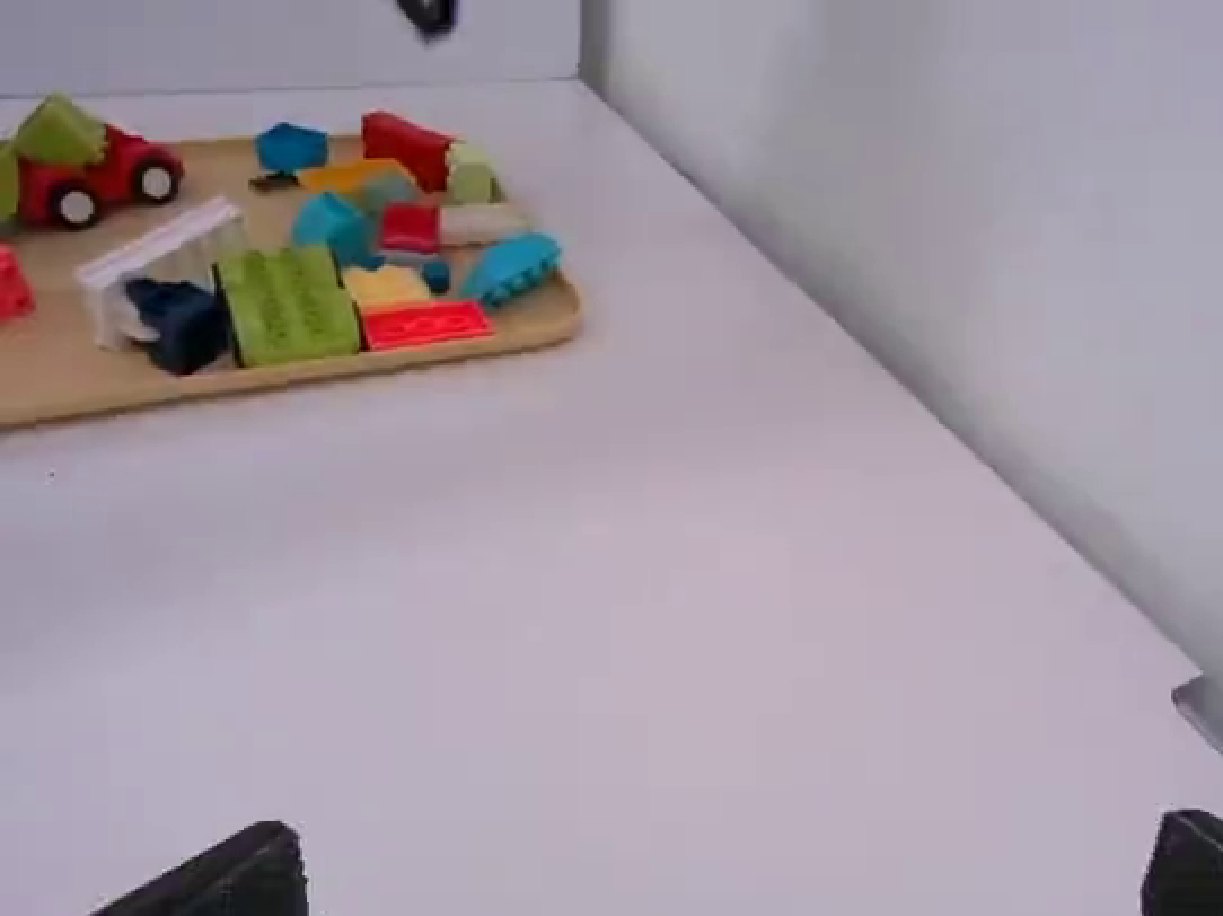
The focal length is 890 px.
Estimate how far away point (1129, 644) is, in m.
0.419
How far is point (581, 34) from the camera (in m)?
0.803
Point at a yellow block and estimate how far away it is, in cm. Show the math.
Pixel: (393, 285)
Endpoints: (349, 290), (423, 280)
Apparent span = √((423 - 349)² + (290 - 280)²) = 75 px
Physical span ≈ 3.9 cm
Distance = focal length · physical span / apparent span = 890 · 3.9 / 75 = 46.3 cm
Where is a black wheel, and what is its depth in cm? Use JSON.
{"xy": [73, 206], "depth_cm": 49.4}
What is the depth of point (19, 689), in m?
0.309
